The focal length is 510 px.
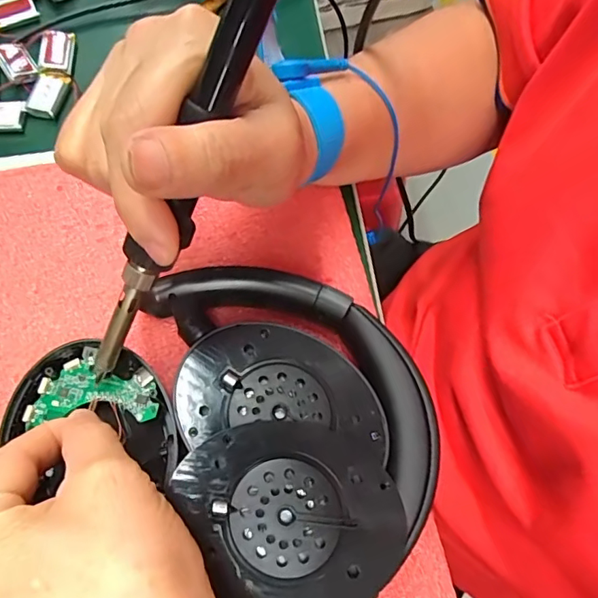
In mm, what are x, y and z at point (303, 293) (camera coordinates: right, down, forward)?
(1, -2, 234)

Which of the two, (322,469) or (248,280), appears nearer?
(322,469)

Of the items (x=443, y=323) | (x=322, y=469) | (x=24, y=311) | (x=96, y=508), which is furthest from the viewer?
(x=443, y=323)

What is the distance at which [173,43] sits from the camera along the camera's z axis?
0.527 feet

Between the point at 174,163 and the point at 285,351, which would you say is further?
the point at 285,351

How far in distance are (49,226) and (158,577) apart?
7.92 inches

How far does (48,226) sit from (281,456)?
17.7 cm

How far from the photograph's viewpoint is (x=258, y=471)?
0.19 metres

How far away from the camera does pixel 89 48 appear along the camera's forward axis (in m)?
0.36

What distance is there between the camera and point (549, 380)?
232mm

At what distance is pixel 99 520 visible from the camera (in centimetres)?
13.9

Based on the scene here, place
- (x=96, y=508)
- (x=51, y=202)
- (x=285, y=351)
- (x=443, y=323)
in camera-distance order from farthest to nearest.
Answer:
(x=443, y=323), (x=51, y=202), (x=285, y=351), (x=96, y=508)

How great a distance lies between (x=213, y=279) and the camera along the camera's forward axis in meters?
0.23

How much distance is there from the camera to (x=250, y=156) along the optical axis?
155 millimetres

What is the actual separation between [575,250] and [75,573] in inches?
8.73

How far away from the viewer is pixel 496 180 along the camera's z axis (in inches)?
11.77

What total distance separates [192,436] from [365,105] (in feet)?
0.57

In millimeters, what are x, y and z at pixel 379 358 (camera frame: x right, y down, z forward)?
(33, 26, 223)

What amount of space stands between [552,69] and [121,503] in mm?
268

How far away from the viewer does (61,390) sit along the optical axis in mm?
213

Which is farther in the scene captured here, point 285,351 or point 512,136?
point 512,136

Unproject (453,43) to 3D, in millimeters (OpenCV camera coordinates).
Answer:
(79, -134, 291)

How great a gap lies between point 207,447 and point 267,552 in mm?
44
